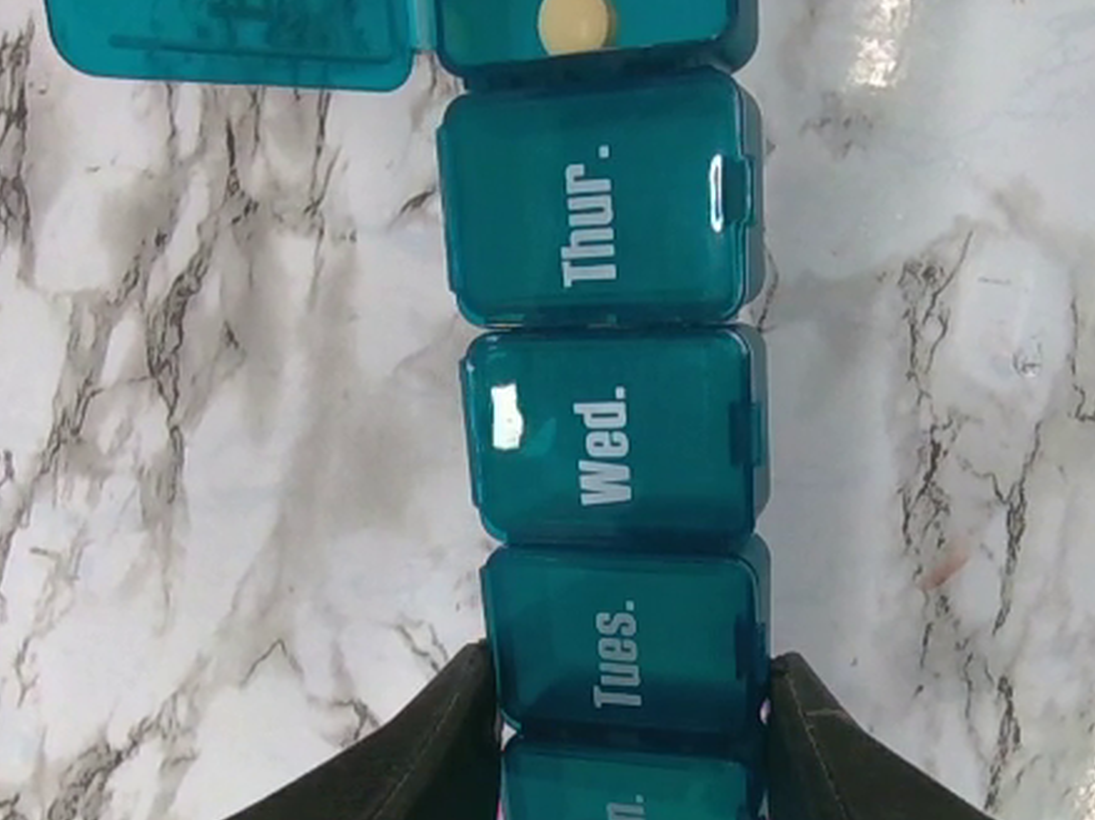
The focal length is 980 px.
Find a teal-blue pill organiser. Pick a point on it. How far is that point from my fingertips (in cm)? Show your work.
Where the fingertips would meet: pixel (640, 678), depth ≈ 14.9 cm
Teal-blue pill organiser: pixel (612, 644), depth ≈ 13.1 cm
Ahead = object depth - fingertip depth = 13.1 - 14.9 = -1.8 cm
Right of the fingertips ≈ -0.3 cm
Down from the fingertips ≈ -0.7 cm
Distance = √(ahead² + right² + down²) = √((-1.8)² + (-0.3)² + (-0.7)²) = 2.0 cm
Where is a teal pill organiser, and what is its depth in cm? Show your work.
Position in the image: (602, 205)
Opposite edges: (444, 220), (760, 191)
Apparent span = √((760 - 444)² + (220 - 191)²) = 317 px
Actual span ≈ 4.0 cm
Depth = focal length × actual span / apparent span = 980 × 4.0 / 317 = 12.4 cm
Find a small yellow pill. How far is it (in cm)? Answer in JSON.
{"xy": [572, 18], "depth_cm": 11.1}
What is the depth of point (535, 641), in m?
0.135
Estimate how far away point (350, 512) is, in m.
0.255
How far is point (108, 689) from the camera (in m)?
0.271
